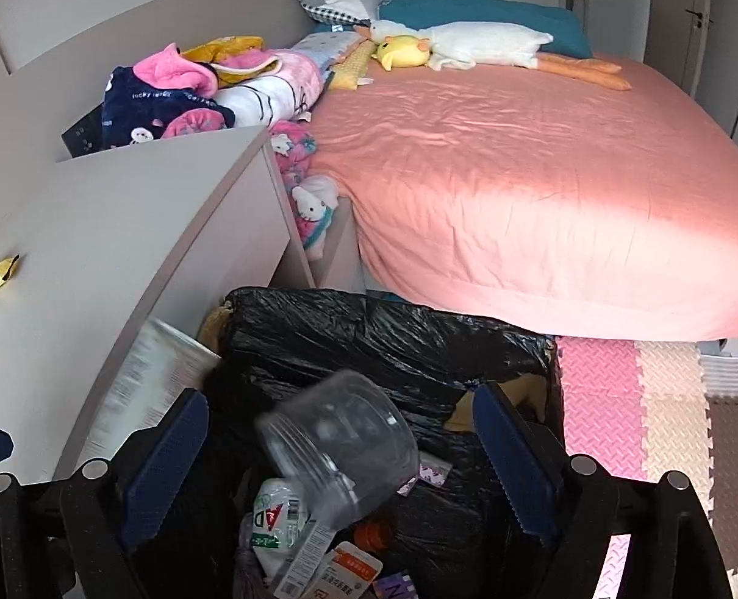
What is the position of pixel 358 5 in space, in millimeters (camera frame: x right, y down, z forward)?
(-21, -1387, 1369)

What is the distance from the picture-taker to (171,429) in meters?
0.084

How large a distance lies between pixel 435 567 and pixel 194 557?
26.1cm

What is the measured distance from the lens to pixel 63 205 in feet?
1.209

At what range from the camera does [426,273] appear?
91.8 centimetres

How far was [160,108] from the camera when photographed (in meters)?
0.534

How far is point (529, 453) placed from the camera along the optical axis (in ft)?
0.259

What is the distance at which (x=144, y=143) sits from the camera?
43.1cm

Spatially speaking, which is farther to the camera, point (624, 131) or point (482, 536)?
point (624, 131)

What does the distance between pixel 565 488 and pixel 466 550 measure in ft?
1.244

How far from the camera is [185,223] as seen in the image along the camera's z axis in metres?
0.298

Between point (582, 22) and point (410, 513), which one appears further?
point (582, 22)

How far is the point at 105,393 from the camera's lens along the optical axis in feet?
0.703

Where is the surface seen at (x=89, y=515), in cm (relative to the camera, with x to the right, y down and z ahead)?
(-5.3, 4.3, 4.8)

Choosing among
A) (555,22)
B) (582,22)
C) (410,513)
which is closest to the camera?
(410,513)

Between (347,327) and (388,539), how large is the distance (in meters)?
0.251

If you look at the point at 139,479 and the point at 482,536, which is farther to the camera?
the point at 482,536

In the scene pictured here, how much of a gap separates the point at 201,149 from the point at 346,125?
644mm

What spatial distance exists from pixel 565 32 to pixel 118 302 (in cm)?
191.7

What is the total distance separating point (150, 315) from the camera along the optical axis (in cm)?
26.1

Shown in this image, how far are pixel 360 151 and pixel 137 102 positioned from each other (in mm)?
522

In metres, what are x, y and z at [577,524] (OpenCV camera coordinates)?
(0.041, 0.044, 0.055)

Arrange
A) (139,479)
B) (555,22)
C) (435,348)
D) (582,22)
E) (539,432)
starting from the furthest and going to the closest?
(582,22)
(555,22)
(435,348)
(539,432)
(139,479)
